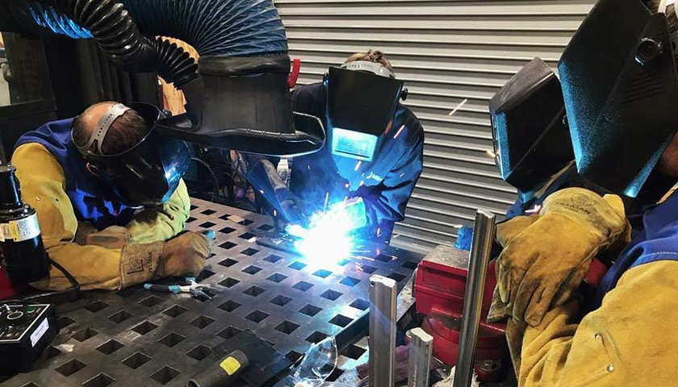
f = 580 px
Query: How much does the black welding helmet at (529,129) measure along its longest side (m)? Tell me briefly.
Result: Best guess, 0.32 metres.
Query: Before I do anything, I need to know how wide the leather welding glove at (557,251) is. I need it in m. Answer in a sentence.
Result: I'd say 0.13 metres.
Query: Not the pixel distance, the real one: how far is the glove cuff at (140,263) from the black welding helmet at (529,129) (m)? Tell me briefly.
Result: ~1.02 metres
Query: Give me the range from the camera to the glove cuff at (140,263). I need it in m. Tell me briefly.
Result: Roughly 1.50 metres.
